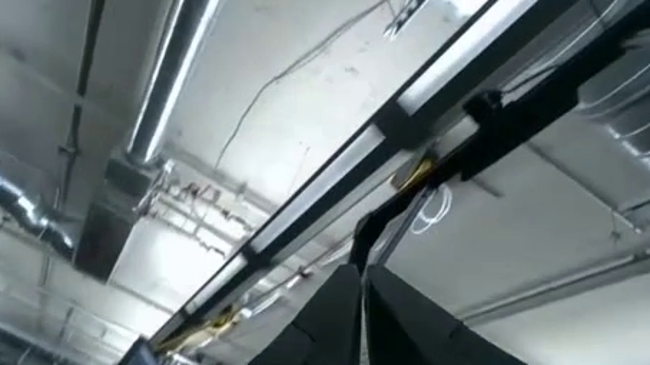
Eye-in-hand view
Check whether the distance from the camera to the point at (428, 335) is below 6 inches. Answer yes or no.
yes
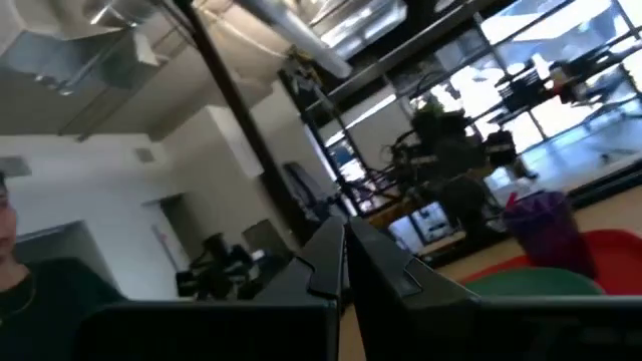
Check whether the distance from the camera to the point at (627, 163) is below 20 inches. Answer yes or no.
no
